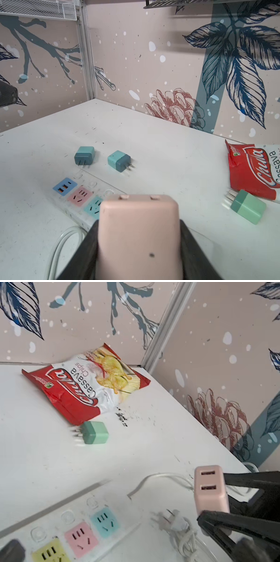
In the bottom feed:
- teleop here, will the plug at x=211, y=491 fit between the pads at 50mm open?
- Yes.
